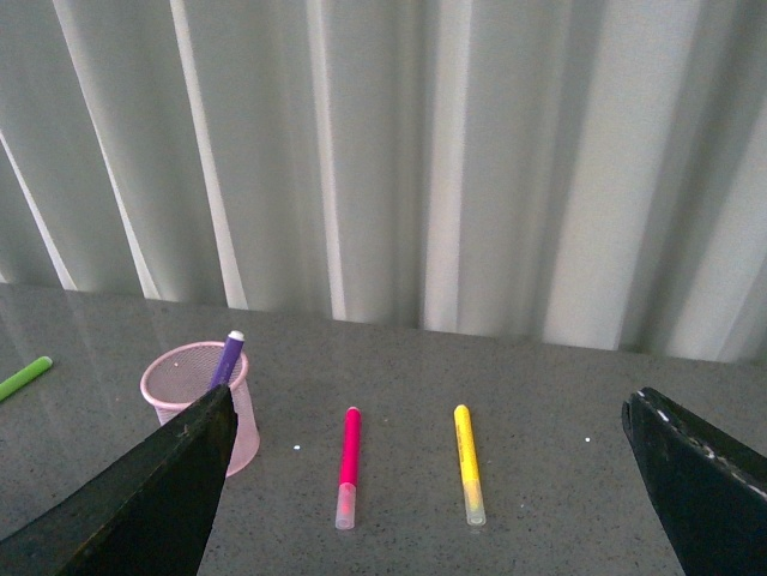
remaining stroke from the gripper tips to the pink pen seen at column 349, row 481 (metres): 0.209
remaining stroke from the gripper tips to the cup seen at column 181, row 366 (metres): 0.270
TCP aim correction toward the pink pen seen at column 349, row 481 (metres; positive means right and down): -0.040, 0.289
the cup seen at column 181, row 366 horizontal offset from tool tip (metres; positive means right): -0.196
